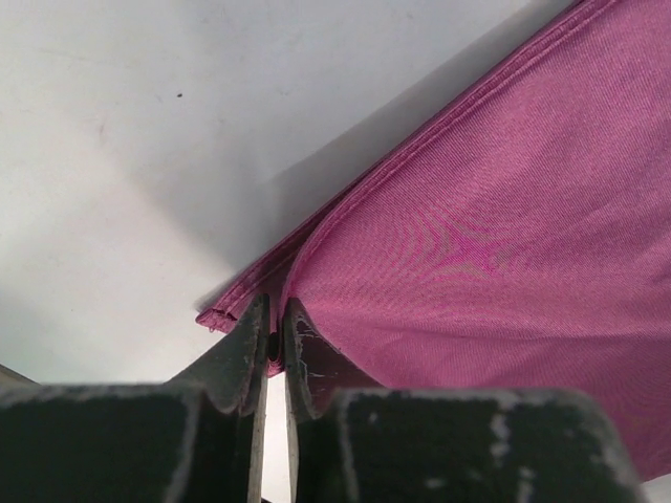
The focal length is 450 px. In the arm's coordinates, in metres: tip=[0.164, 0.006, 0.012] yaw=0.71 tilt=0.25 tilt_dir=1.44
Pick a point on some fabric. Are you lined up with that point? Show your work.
Fabric: pixel (511, 264)
Going straight down, the gripper lands at: (276, 297)
Error right in the picture ≈ 0.085 m
Error up in the picture ≈ 0.002 m
Picture right, in the arm's axes = (cos(yaw), sin(yaw)) = (cos(0.71), sin(0.71)) = (0.758, 0.652)
Picture up, in the arm's axes = (-sin(yaw), cos(yaw)) = (-0.652, 0.758)
Move = error right · picture right + error up · picture up = 0.085 · (0.758, 0.652) + 0.002 · (-0.652, 0.758) = (0.063, 0.057) m
Target = tip + move = (0.164, 0.006) + (0.063, 0.057) = (0.227, 0.063) m
Distance to move = √(0.063² + 0.057²) = 0.085 m
Lined up (within 0.02 m)? 0.085 ≥ 0.02, so no
